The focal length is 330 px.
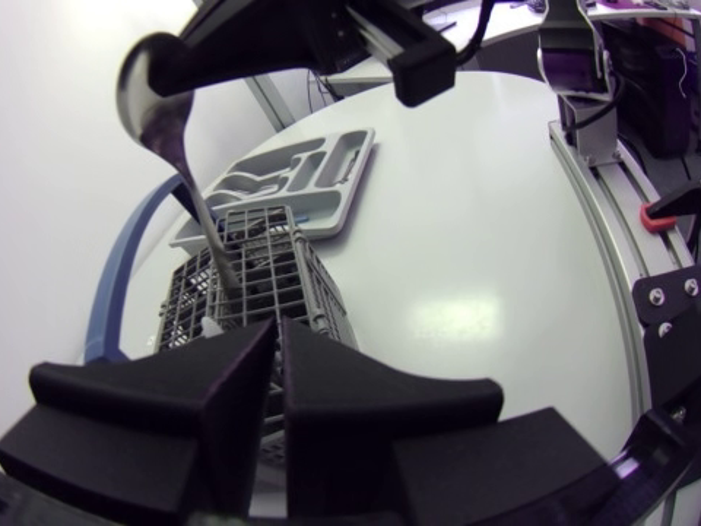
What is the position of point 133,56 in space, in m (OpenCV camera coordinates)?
(-0.083, -0.083, 0.091)

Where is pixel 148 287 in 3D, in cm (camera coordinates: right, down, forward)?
(-42.1, 5.8, 60.2)

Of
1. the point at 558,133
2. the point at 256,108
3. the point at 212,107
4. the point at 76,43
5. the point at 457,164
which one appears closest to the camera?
the point at 558,133

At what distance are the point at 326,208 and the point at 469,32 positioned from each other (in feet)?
3.387

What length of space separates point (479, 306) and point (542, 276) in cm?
6.9

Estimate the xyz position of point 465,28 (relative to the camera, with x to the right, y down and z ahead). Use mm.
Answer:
(514, -922, 1043)

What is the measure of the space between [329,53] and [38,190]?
29.97 inches

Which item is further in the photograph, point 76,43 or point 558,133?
point 76,43

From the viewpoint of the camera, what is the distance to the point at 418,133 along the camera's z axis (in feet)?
1.860

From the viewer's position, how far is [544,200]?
13.25 inches

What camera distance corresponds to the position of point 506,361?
244 millimetres

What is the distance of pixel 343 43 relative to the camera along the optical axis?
0.340ft

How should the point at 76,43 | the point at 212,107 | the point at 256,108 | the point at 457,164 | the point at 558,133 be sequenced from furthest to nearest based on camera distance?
the point at 256,108, the point at 212,107, the point at 76,43, the point at 457,164, the point at 558,133

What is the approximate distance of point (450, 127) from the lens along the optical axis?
1.753ft

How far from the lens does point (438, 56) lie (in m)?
0.083

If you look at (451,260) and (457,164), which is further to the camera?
(457,164)

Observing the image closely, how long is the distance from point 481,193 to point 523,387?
0.250m

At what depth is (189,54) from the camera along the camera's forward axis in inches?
3.90

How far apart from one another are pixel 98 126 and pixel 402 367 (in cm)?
87.1

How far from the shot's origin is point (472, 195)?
398mm

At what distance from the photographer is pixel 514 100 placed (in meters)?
0.513

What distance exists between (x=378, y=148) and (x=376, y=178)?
105mm

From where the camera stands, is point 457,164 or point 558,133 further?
point 457,164
